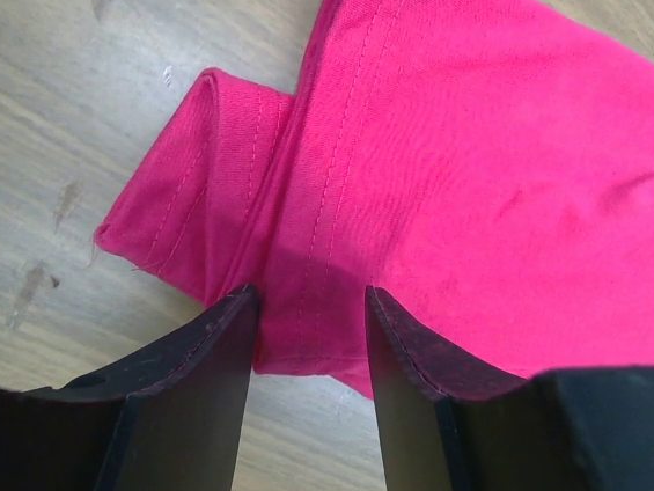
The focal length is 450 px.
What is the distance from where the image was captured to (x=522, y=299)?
17.9 centimetres

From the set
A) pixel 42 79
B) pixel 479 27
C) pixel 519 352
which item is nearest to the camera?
pixel 42 79

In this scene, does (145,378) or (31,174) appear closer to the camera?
(145,378)

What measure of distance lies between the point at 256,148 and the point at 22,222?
2.94 inches

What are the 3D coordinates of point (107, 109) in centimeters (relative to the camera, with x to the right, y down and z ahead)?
(-6.7, -4.1, 13.6)

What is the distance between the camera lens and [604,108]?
172mm

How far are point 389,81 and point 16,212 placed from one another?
4.89 inches

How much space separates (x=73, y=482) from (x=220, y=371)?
2.13 inches

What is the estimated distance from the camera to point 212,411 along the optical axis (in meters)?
0.099

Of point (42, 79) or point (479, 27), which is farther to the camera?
point (479, 27)

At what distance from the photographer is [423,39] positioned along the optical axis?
0.151 metres

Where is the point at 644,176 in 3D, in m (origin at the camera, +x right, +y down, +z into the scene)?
(0.129, -0.028, 0.183)

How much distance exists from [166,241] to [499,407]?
0.123 m

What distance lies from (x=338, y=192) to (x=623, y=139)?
118mm

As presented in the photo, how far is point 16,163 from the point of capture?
0.134 m

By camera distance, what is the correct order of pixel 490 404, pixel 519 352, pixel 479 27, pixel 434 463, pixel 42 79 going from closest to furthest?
1. pixel 490 404
2. pixel 434 463
3. pixel 42 79
4. pixel 479 27
5. pixel 519 352

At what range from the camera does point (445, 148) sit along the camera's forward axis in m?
0.160

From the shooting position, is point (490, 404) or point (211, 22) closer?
point (490, 404)

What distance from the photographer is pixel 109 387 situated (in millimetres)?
70

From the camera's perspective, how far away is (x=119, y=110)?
0.137 metres

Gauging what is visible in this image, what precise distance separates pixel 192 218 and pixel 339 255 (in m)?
0.050

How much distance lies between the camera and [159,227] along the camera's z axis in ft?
0.470

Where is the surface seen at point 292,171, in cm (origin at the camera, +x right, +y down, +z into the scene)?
(-1.1, -2.4, 14.6)
